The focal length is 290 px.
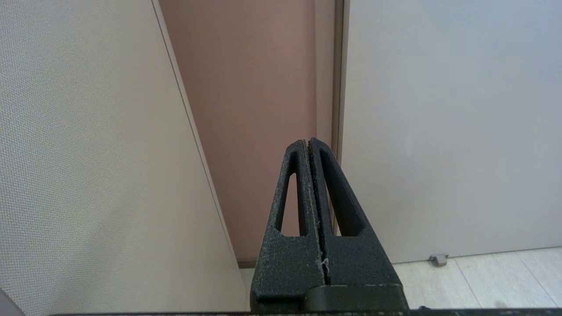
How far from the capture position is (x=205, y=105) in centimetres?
61.3

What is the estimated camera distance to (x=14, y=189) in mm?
175

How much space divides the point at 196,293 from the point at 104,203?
265mm

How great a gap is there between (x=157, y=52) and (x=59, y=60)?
183mm

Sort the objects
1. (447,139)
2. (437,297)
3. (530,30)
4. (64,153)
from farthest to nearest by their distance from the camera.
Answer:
(437,297), (447,139), (530,30), (64,153)

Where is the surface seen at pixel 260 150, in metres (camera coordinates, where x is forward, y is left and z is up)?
(0.674, 0.050, 0.027)

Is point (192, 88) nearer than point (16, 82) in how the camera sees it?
No

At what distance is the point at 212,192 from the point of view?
0.588 metres

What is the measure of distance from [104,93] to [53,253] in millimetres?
148

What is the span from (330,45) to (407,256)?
2.154ft

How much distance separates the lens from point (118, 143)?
28.5 cm

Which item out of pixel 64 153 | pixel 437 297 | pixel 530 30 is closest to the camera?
pixel 64 153

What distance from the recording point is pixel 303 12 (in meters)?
0.502

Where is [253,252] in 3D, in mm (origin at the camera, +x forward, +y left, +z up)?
(898, 87, -282)

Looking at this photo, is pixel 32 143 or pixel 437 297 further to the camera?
pixel 437 297

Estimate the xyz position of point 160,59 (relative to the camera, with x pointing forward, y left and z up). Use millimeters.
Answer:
(392, 168, 141)

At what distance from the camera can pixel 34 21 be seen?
0.200 m

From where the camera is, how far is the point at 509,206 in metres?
0.729

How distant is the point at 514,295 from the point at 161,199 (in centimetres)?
95.2

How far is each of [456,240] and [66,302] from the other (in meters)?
0.896

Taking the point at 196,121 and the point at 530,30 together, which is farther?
the point at 196,121

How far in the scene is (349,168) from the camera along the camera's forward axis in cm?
64.3

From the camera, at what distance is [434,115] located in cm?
56.4
